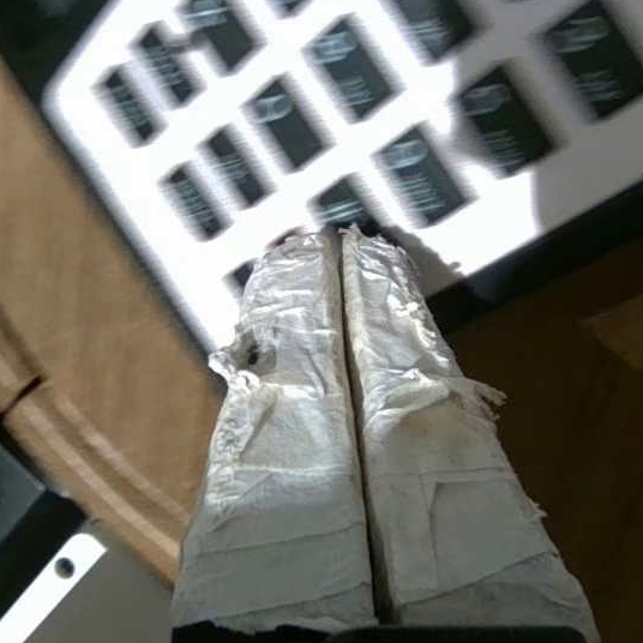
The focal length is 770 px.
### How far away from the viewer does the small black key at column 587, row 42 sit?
Close to 103 millimetres.

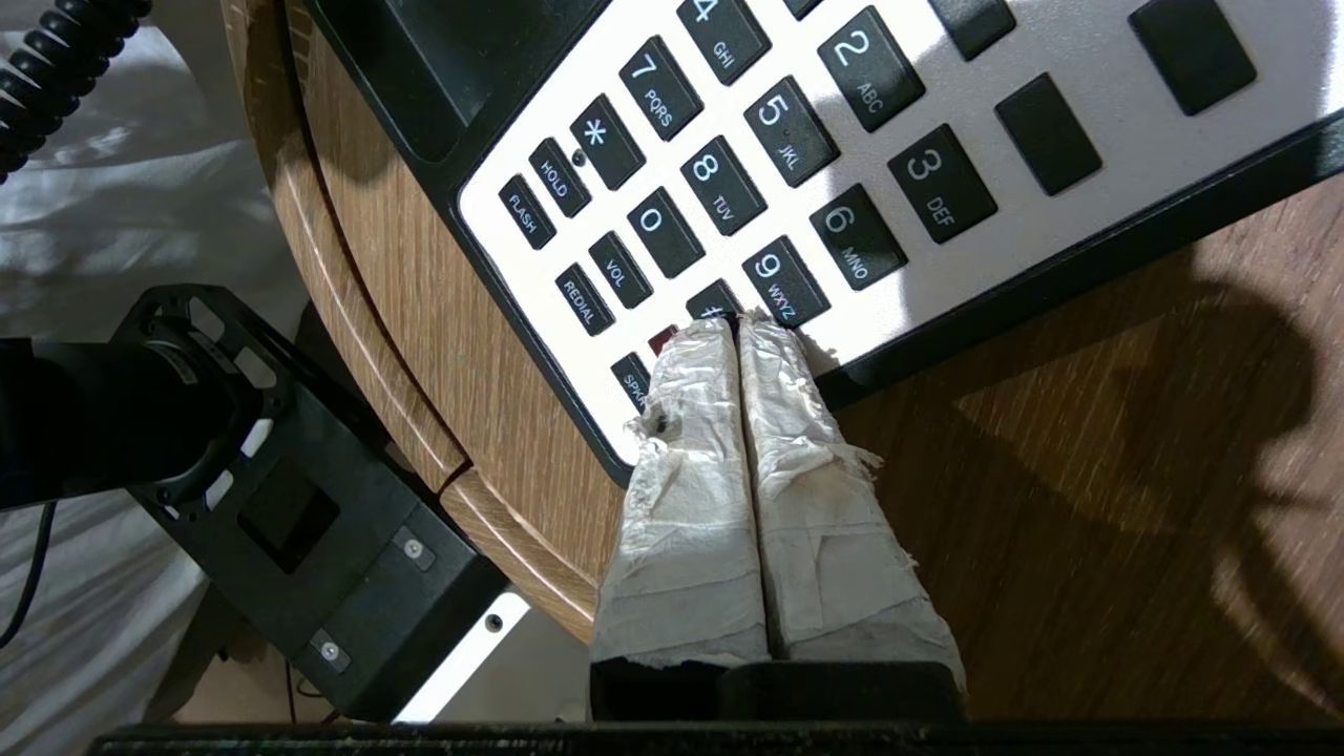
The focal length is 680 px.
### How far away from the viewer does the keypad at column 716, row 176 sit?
Close to 121 millimetres.

